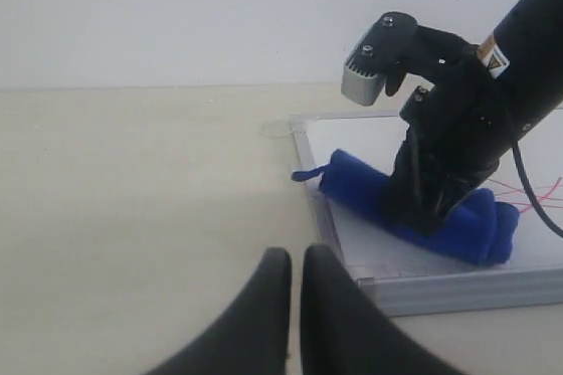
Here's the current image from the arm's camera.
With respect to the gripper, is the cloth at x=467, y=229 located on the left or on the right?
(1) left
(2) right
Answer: 2
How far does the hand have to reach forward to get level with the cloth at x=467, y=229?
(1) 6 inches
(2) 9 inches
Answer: 2
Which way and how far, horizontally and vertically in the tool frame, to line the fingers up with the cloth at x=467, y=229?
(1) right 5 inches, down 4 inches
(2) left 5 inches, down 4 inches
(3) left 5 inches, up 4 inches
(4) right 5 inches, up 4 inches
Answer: 1
